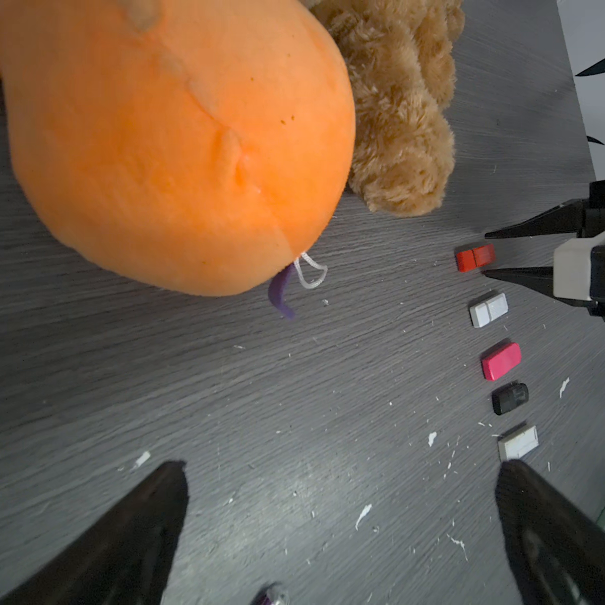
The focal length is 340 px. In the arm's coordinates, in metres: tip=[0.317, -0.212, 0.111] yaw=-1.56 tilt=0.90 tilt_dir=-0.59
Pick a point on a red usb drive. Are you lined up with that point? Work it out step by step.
Red usb drive: pixel (503, 360)
Going straight down, the gripper lands at: (227, 437)
Offset right in the image ≈ 0.250 m
Offset up in the image ≈ 0.043 m
Image right, in the arm's axes = (cos(yaw), sin(yaw)) = (cos(-1.56), sin(-1.56)) = (0.011, -1.000)
Image up, in the arm's axes = (-sin(yaw), cos(yaw)) = (1.000, 0.011)
Move = offset right * image right + offset up * image up = 0.250 * (0.011, -1.000) + 0.043 * (1.000, 0.011) = (0.046, -0.250) m
New position = tip + move = (0.317, -0.212) + (0.046, -0.250) = (0.363, -0.462) m
Distance to move = sqrt(0.046^2 + (-0.250)^2) = 0.254 m
Lined up (within 0.02 m)? 0.254 >= 0.02, so no
